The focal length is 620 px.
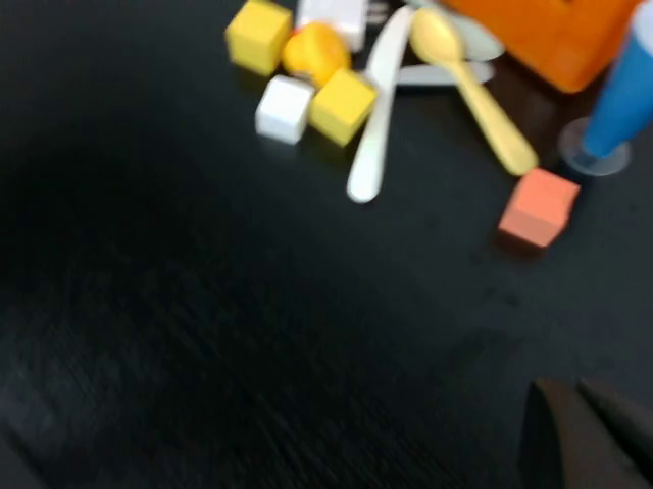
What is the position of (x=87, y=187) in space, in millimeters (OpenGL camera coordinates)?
(-172, 51, -452)

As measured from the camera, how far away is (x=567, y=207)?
43.2cm

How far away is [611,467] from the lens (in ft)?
0.279

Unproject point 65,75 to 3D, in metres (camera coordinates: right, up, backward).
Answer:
(-0.201, 0.142, -0.485)

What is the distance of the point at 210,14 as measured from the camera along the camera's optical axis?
50.7 centimetres

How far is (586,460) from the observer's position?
87mm

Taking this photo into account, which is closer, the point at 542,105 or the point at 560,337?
the point at 560,337

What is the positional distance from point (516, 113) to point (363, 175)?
138 mm

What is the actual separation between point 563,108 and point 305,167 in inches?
8.40

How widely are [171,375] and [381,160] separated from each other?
215mm

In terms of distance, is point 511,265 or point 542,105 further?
point 542,105

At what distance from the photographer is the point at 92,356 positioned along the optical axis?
16.10 inches

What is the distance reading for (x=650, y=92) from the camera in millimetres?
393

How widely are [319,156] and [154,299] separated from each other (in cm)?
16.1

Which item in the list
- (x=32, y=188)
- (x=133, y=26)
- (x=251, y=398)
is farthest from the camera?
(x=133, y=26)

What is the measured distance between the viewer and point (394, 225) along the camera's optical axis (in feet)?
1.480

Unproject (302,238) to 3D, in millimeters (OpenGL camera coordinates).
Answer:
(-16, 14, -444)

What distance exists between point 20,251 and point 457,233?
1.010ft

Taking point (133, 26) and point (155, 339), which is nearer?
point (155, 339)

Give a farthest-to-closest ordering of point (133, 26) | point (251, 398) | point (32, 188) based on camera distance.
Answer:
point (133, 26)
point (32, 188)
point (251, 398)

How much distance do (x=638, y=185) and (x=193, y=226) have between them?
0.333 metres

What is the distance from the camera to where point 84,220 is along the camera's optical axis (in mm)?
443

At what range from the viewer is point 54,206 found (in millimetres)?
446
